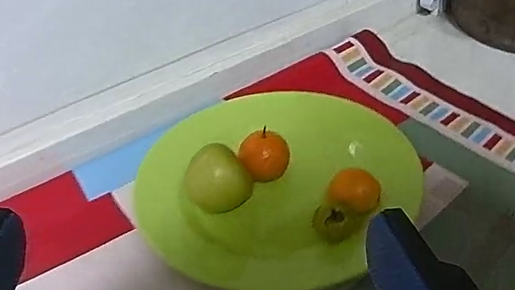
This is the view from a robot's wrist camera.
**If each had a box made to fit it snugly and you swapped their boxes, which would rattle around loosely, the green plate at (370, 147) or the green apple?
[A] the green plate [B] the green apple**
[B]

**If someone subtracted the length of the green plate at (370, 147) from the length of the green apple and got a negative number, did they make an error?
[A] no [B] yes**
[A]

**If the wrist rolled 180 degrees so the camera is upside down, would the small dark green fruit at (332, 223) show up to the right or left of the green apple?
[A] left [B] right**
[A]

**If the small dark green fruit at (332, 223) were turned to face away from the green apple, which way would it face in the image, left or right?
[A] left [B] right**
[B]

